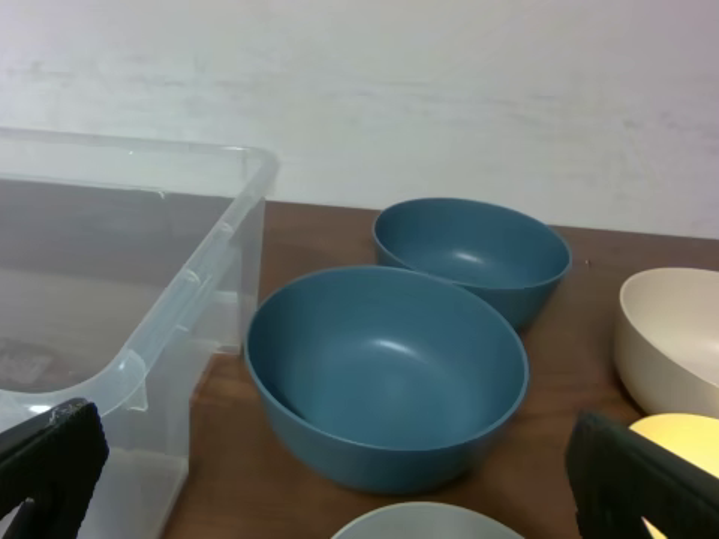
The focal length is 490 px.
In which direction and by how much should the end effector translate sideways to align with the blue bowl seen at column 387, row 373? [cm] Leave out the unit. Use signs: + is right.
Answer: 4.2
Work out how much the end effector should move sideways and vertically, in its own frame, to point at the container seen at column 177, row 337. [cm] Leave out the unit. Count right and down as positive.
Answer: [-6.3, 3.9]
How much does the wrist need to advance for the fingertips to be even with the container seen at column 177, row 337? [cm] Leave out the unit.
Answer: 9.9
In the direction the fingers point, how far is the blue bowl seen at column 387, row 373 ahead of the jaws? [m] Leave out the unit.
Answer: 0.221
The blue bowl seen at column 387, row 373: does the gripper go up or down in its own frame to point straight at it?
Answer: down
